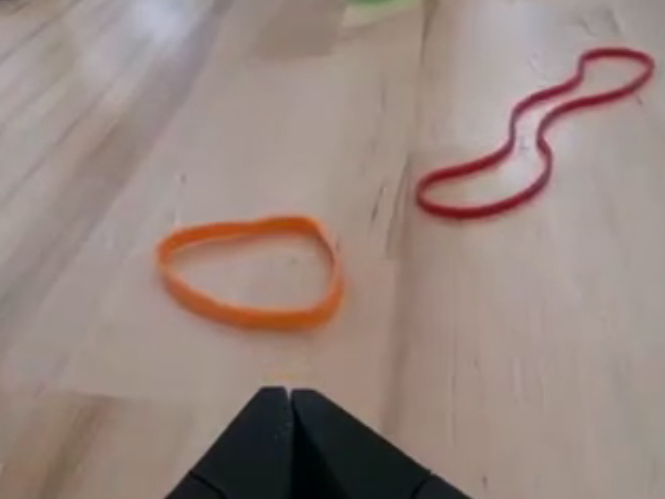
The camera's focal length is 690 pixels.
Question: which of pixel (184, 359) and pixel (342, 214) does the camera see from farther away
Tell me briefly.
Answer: Pixel (342, 214), I'd say.

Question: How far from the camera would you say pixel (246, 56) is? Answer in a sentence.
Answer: I'd say 0.382 meters.

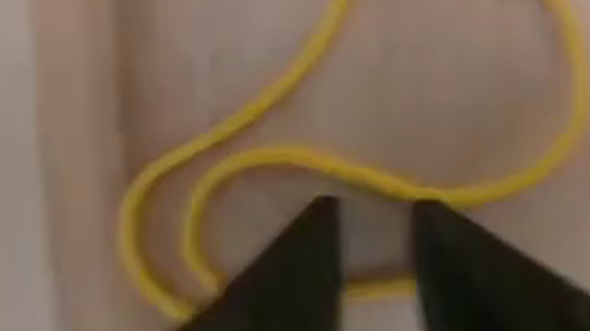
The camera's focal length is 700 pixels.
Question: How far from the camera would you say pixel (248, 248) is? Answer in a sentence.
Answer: I'd say 0.106 meters.

